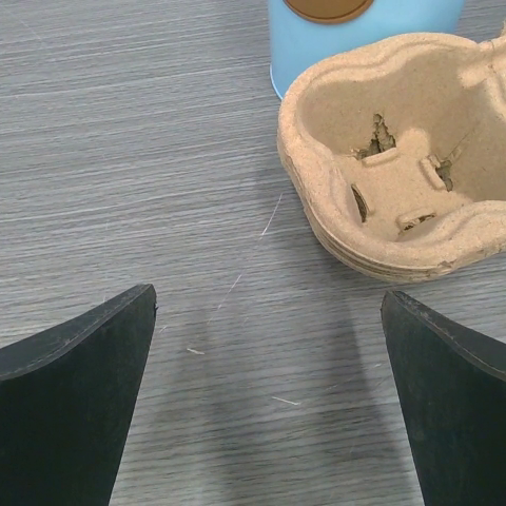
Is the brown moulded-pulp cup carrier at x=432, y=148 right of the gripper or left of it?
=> I'd say right.
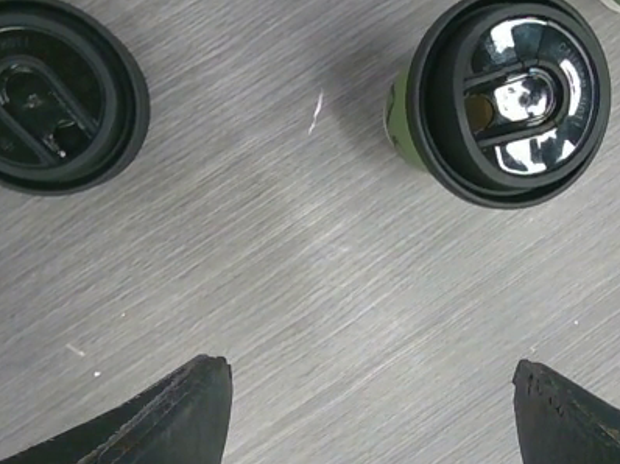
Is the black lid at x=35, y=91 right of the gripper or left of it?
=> I'd say left.
